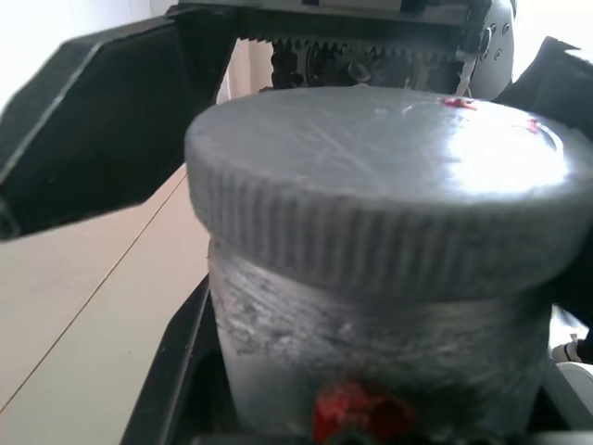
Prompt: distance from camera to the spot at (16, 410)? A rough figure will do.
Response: about 272 mm

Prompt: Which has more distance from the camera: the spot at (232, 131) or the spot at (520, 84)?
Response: the spot at (520, 84)

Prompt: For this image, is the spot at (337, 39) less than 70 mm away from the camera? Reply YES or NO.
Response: NO

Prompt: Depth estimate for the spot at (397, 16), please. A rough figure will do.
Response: about 85 mm

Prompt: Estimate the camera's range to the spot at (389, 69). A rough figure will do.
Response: about 92 mm

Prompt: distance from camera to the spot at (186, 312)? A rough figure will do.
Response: about 71 mm

